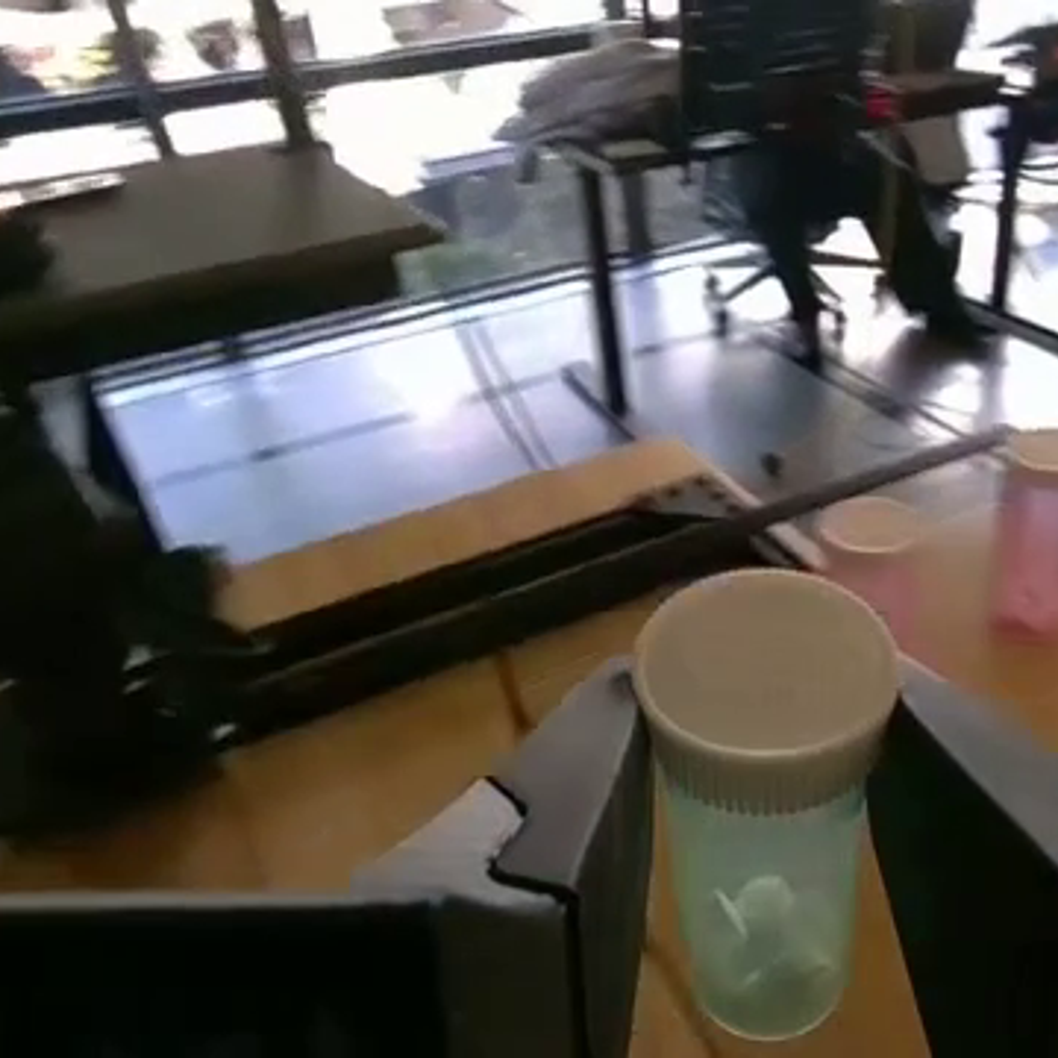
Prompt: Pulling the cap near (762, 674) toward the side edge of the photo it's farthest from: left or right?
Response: left

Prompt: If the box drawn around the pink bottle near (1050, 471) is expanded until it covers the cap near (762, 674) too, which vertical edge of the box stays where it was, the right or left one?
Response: right

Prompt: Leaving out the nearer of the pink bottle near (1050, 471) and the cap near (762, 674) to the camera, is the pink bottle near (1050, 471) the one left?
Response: yes

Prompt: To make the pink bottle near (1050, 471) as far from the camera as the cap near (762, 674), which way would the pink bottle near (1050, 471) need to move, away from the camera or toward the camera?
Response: toward the camera

